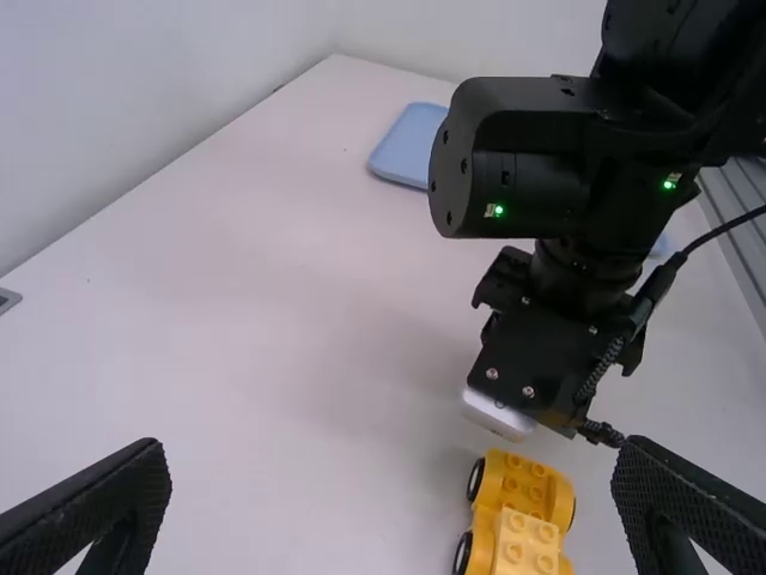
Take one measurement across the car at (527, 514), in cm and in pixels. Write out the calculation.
Actual span ≈ 6.0 cm
Edge pixels: (471, 512), (573, 516)
Span in the image = sqrt((573 - 471)^2 + (516 - 512)^2) = 102 px
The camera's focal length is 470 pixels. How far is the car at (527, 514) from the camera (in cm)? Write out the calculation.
Depth = focal length * actual span / span in the image = 470 * 6.0 / 102 = 27.6 cm
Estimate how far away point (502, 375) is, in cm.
24.1
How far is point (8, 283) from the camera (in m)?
0.367
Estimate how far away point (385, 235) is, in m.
0.494
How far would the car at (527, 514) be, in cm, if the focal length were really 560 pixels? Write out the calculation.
Depth = focal length * actual span / span in the image = 560 * 6.0 / 102 = 32.9 cm
